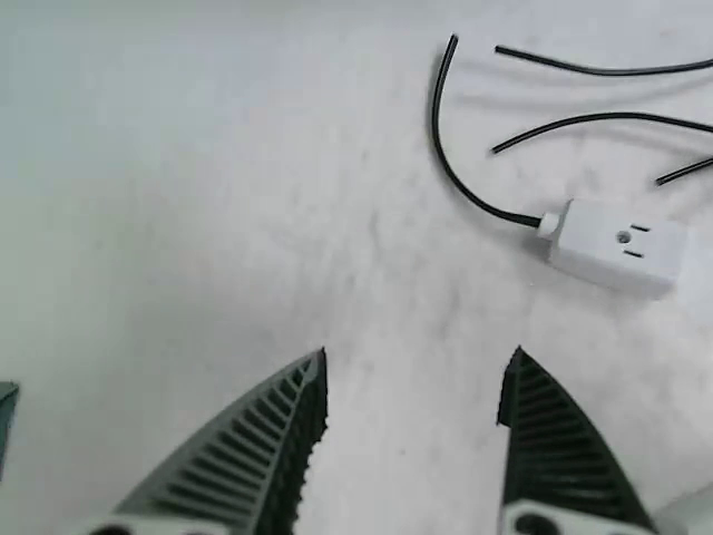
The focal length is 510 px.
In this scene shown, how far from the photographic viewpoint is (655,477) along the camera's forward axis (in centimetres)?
17.4

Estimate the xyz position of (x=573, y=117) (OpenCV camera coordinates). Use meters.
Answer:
(0.092, -0.059, 0.207)

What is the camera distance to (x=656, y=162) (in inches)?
8.00

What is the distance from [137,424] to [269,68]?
0.538 ft

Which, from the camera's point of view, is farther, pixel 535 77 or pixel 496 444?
pixel 535 77

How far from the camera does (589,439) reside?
3.70 inches

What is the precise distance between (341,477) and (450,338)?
0.065m

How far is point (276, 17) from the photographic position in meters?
0.243

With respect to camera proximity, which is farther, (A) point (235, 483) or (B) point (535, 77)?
(B) point (535, 77)

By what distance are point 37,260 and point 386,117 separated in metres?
0.165

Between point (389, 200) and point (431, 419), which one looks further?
point (389, 200)

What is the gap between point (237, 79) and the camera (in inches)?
9.30

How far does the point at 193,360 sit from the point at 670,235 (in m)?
0.183

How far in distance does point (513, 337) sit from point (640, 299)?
1.93 inches

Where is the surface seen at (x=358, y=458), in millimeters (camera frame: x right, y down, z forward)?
(4, 72, 186)

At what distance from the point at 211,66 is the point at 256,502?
0.210 m

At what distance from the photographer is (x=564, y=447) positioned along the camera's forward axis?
9.3 cm

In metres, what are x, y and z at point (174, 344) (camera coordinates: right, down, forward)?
(-0.070, 0.034, 0.206)

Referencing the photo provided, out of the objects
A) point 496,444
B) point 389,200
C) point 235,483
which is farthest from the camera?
point 389,200

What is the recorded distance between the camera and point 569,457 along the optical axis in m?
0.091

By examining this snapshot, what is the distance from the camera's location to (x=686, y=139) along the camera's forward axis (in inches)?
8.01

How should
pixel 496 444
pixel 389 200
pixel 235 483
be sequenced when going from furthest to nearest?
1. pixel 389 200
2. pixel 496 444
3. pixel 235 483

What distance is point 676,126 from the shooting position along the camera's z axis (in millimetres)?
206
